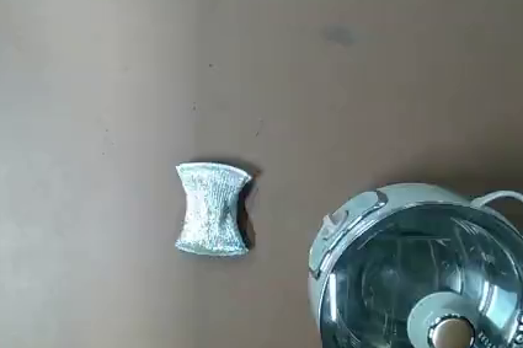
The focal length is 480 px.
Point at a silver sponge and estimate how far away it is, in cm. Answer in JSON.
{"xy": [213, 209], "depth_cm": 60.2}
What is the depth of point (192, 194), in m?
0.603
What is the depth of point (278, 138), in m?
0.602
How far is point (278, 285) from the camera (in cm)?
63.3
